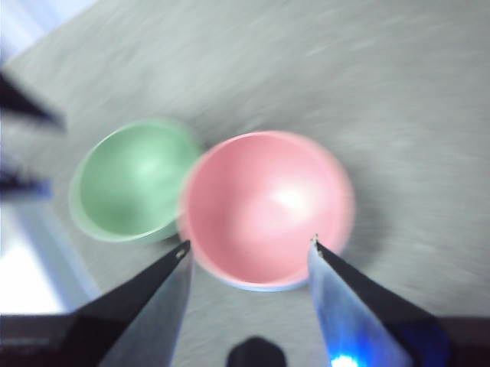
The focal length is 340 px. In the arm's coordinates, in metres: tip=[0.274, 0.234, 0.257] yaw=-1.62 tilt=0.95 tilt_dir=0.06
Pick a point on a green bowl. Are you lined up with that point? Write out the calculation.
Green bowl: pixel (128, 181)
Going straight down, the gripper lands at: (285, 341)
Gap right in the picture ≈ -0.191 m
Gap up in the picture ≈ 0.188 m
Picture right, in the arm's axes = (cos(yaw), sin(yaw)) = (cos(-1.62), sin(-1.62)) = (-0.049, -0.999)
Picture up, in the arm's axes = (-sin(yaw), cos(yaw)) = (0.999, -0.049)
Move = gap right × picture right + gap up × picture up = -0.191 × (-0.049, -0.999) + 0.188 × (0.999, -0.049) = (0.197, 0.182) m
Goal = tip + move = (0.274, 0.234) + (0.197, 0.182) = (0.471, 0.416) m
Length of the move = √(0.197² + 0.182²) = 0.268 m
Lined up (within 0.02 m)? 0.268 ≥ 0.02, so no
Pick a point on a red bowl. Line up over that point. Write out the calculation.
Red bowl: pixel (266, 190)
Going straight down, the gripper lands at: (285, 341)
Gap right in the picture ≈ -0.014 m
Gap up in the picture ≈ 0.157 m
Picture right, in the arm's axes = (cos(yaw), sin(yaw)) = (cos(-1.62), sin(-1.62)) = (-0.049, -0.999)
Picture up, in the arm's axes = (-sin(yaw), cos(yaw)) = (0.999, -0.049)
Move = gap right × picture right + gap up × picture up = -0.014 × (-0.049, -0.999) + 0.157 × (0.999, -0.049) = (0.158, 0.006) m
Goal = tip + move = (0.274, 0.234) + (0.158, 0.006) = (0.432, 0.240) m
Length of the move = √(0.158² + 0.006²) = 0.158 m
Lined up already (within 0.02 m)? 0.158 ≥ 0.02, so no
